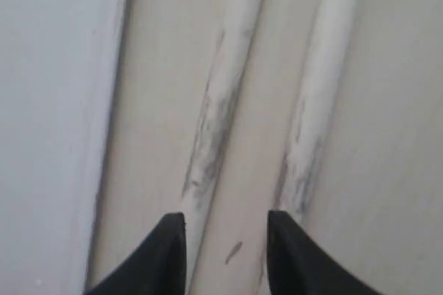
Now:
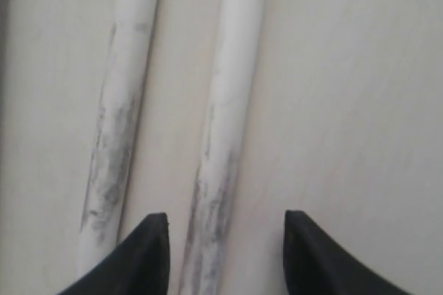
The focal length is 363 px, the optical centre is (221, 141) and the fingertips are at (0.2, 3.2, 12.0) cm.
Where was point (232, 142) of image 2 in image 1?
[319, 130]
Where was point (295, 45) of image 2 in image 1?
[380, 49]
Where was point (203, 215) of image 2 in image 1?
[290, 190]
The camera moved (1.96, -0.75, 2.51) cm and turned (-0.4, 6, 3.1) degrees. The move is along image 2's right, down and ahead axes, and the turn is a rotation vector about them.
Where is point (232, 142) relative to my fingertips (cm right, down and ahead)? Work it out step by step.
Match in image 1: (319, 130)
Lens distortion: small
Without the rotation = (319, 130) rotated by (0.4, -6, -3.1) degrees = (278, 124)
Shift in x = 278 − 232 = 46 px
Pixels from centre = 278 − 221 = 57 px
Depth = (focal length × move right − pixels from centre × move ahead) / shift = (363 × 1.96 − 57 × 2.51) / 46 = (711.48 − 143.07) / 46 = 568.41 / 46 = 12.4 cm
Right of the camera = (x − centre x) × depth / focal length = (232 − 221) × 12.4 / 363 = 0.4 cm
Down from the camera = (y − centre y) × depth / focal length = (142 − 141) × 12.4 / 363 = 0.0 cm
From the fingertips = (right, down, depth) − fingertips = (0.4, 0.0, 12.4) − (0.2, 3.2, 12.0) = (0.2, -3.2, 0.4) cm
Between the fingers? no
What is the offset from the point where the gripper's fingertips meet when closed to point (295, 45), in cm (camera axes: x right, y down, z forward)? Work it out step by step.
Match in image 1: (380, 49)
Lens distortion: small
Without the rotation = (380, 49) rotated by (0.4, -6, -3.1) degrees = (332, 43)
Shift in x = 332 − 295 = 37 px
Pixels from centre = 332 − 221 = 111 px
Depth = (focal length × move right − pixels from centre × move ahead) / shift = (363 × 1.96 − 111 × 2.51) / 37 = (711.48 − 278.61) / 37 = 432.87 / 37 = 11.7 cm
Right of the camera = (x − centre x) × depth / focal length = (295 − 221) × 11.7 / 363 = 2.4 cm
Down from the camera = (y − centre y) × depth / focal length = (45 − 141) × 11.7 / 363 = -3.1 cm
From the fingertips = (right, down, depth) − fingertips = (2.4, -3.1, 11.7) − (0.2, 3.2, 12.0) = (2.2, -6.3, -0.3) cm
Between the fingers? no
